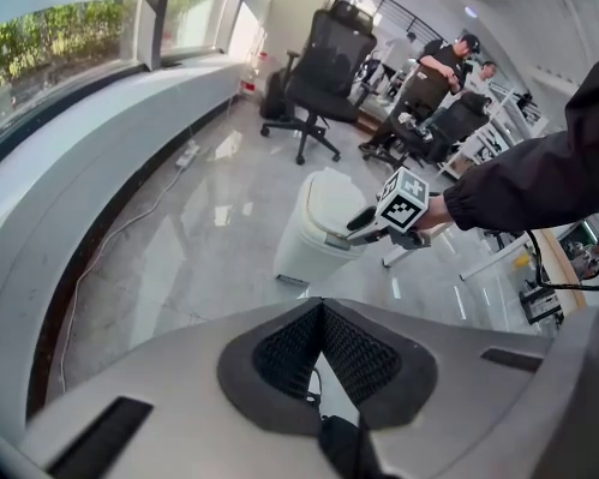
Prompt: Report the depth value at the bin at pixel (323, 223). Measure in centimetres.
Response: 42.3 centimetres.

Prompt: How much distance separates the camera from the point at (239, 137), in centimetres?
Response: 110.5 centimetres.

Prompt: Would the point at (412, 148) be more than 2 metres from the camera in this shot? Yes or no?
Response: No.

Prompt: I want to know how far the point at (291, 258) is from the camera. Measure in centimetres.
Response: 53.6 centimetres.

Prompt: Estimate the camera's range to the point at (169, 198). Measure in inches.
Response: 28.7 inches.

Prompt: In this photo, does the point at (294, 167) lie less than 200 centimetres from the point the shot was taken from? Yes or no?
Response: Yes.

